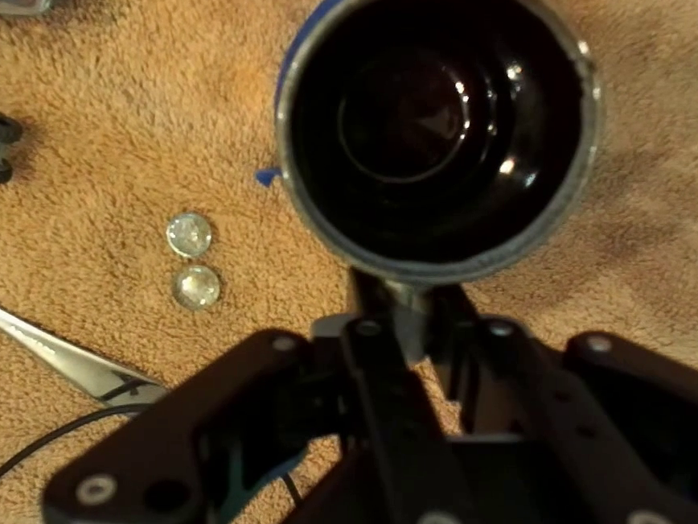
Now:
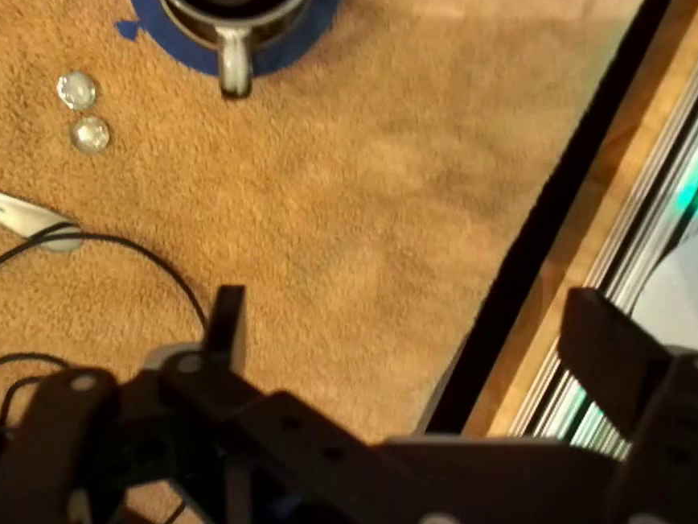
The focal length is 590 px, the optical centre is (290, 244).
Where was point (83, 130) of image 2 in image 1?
[188, 280]
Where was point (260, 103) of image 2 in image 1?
hidden
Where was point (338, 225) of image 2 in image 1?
hidden
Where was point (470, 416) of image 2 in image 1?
out of view
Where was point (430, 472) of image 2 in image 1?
on the gripper
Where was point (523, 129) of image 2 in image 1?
out of view
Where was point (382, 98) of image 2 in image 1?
[570, 270]
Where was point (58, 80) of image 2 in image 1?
[167, 220]
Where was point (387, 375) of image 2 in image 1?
out of view
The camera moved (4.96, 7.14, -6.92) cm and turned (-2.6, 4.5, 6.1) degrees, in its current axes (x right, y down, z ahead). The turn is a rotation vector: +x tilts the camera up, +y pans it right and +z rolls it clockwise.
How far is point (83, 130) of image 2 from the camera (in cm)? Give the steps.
Same point in image 1: (188, 280)
Lens distortion: small
Without the rotation = (188, 280) rotated by (2.6, -4.5, -6.1) degrees = (143, 267)
Disparity in y = 267 - 130 = 137 px
Pixels from centre = 267 - 244 = 23 px
Depth = (focal length * move down - pixels from centre * move ahead) / disparity = (590 * 7.14 - 23 * (-6.92)) / 137 = (4212.6 - (-159.16)) / 137 = 4371.76 / 137 = 31.9 cm
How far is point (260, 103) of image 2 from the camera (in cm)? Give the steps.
Same point in image 1: hidden, so can't triangulate
Estimated depth: about 32.8 cm
